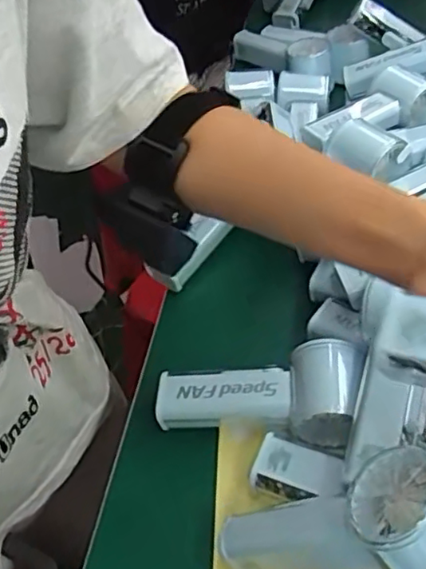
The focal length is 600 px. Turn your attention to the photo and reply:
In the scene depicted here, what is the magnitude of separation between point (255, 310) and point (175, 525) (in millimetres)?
179

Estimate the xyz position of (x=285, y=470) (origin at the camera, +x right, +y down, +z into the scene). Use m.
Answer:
(0.048, 0.120, 0.410)

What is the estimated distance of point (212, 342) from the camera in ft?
1.66

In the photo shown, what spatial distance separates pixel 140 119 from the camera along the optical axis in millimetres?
336

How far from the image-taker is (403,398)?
1.216 feet

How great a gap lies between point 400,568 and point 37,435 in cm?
28.0

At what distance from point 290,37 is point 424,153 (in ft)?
1.01

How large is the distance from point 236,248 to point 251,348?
105 millimetres

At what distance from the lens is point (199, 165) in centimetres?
35.1

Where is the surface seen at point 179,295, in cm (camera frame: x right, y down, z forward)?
(-3.0, 0.8, 54.2)

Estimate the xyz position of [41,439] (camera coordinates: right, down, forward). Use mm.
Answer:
(-131, 117, 483)

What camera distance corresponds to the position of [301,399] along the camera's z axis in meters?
0.43

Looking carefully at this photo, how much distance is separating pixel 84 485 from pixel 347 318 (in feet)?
1.00

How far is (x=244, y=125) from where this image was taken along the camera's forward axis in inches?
13.46

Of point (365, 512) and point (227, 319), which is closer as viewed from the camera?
point (365, 512)

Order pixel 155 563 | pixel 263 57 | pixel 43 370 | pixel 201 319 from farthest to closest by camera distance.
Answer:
pixel 263 57 → pixel 201 319 → pixel 43 370 → pixel 155 563

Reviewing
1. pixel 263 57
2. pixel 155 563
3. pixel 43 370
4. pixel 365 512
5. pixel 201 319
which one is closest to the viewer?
pixel 365 512

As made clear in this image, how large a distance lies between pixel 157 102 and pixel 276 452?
24.3 cm

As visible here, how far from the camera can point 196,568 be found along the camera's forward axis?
0.41 m

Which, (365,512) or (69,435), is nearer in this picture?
(365,512)

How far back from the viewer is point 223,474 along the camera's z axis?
0.45m

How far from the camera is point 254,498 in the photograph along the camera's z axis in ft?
1.43
